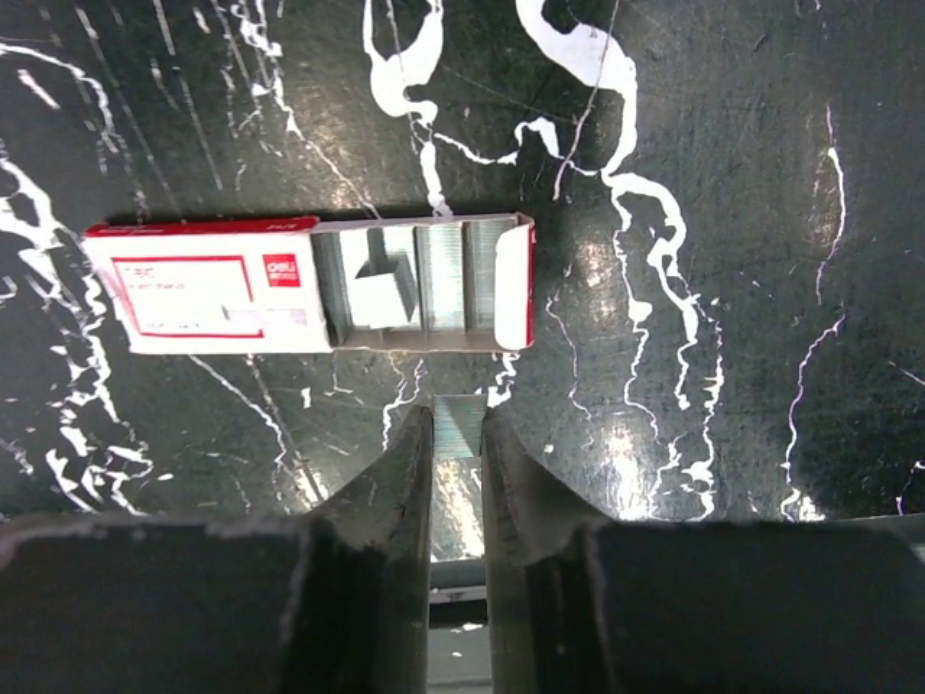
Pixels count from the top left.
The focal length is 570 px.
the box @ (x=299, y=285) physical width: 4.0cm
range to the box @ (x=299, y=285): 16.1cm
the box @ (x=299, y=285) long side: 12.6cm
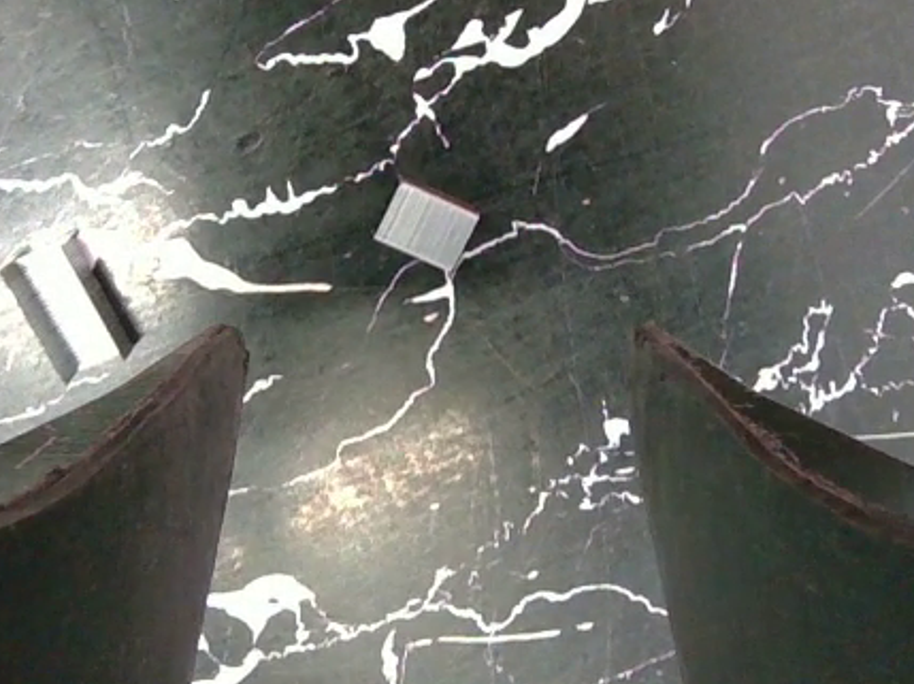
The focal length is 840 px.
the small white scrap @ (x=427, y=224) physical width: 1.7cm
range to the small white scrap @ (x=427, y=224): 16.5cm
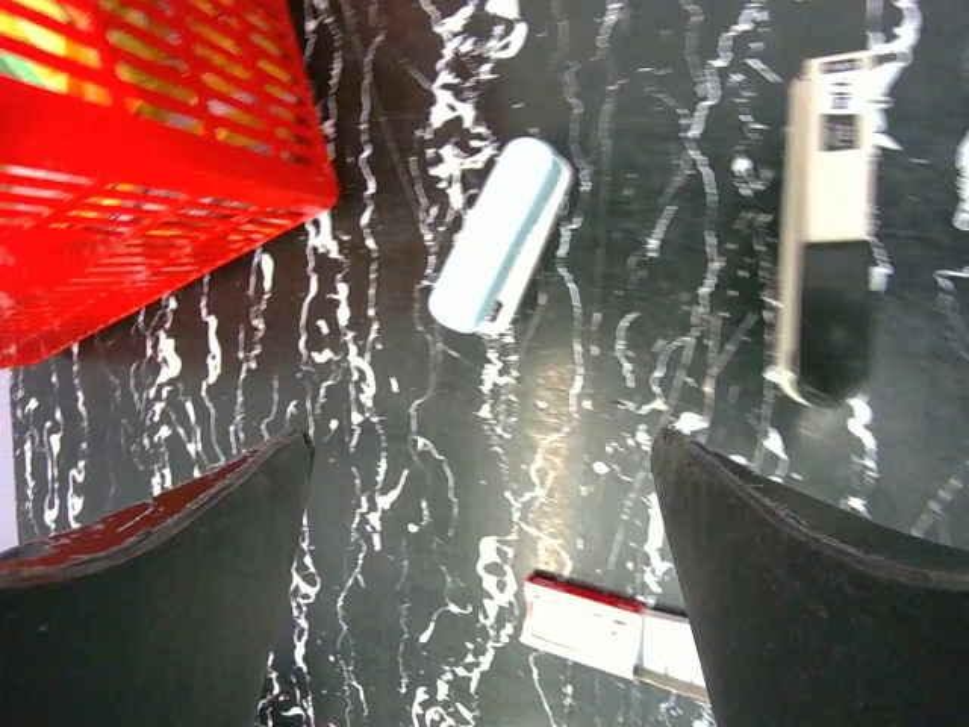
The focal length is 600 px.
range to the stapler @ (x=500, y=243): 29.9cm
